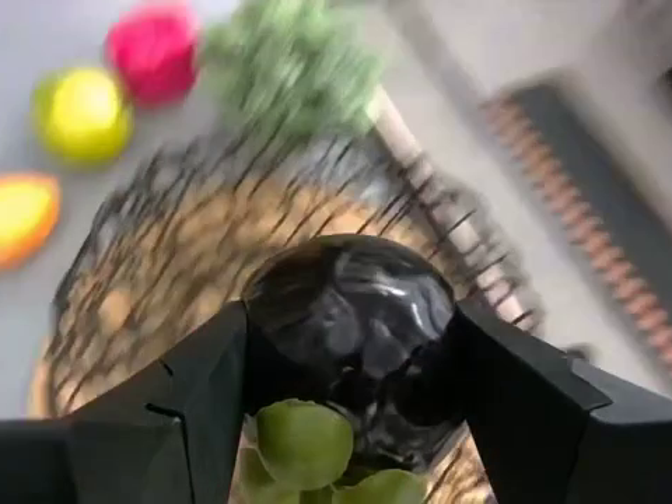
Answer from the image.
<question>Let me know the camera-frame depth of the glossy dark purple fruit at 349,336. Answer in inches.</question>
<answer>about 4in</answer>
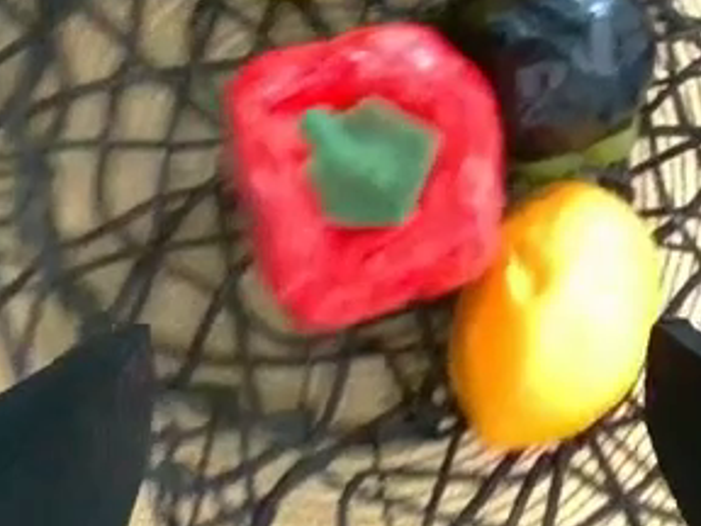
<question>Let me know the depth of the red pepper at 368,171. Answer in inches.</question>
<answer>about 6in</answer>
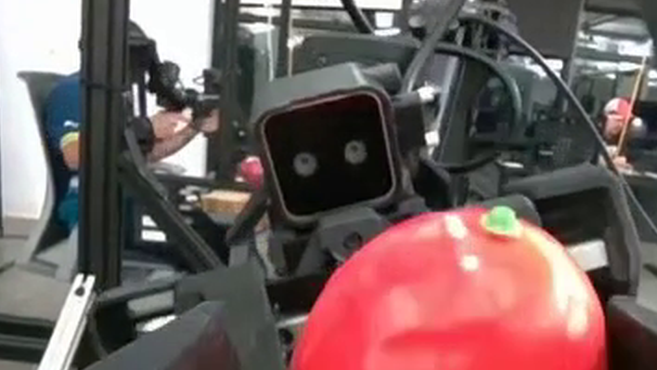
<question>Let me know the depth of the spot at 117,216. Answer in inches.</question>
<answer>about 25in</answer>
